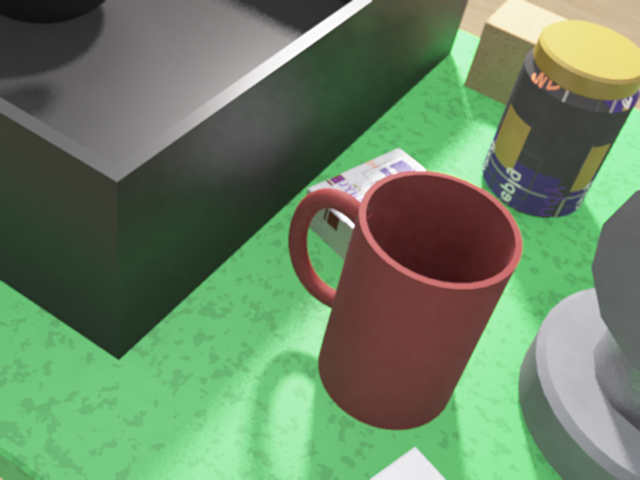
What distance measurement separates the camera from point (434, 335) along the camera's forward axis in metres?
0.350

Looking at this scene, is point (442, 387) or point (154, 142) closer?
point (154, 142)

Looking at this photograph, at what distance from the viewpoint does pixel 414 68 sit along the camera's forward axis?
1.969 feet

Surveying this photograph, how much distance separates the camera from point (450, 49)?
66.2cm

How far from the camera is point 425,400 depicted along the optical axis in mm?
388

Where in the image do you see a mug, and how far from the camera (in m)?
(397,312), 0.345 m

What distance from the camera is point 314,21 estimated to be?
0.662 m

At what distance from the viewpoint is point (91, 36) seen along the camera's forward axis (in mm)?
594

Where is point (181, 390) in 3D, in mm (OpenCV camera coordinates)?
(-68, 74, 399)

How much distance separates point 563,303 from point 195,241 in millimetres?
200

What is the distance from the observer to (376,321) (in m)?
0.355

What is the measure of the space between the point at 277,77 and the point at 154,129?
156mm

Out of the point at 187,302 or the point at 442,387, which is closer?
the point at 442,387

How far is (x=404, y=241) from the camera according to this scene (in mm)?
408

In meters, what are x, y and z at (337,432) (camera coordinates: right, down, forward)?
(0.009, 0.095, 0.398)

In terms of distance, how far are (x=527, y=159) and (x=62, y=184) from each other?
0.955 ft

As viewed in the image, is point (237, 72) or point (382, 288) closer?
point (382, 288)

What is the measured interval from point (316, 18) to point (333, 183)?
0.233 meters
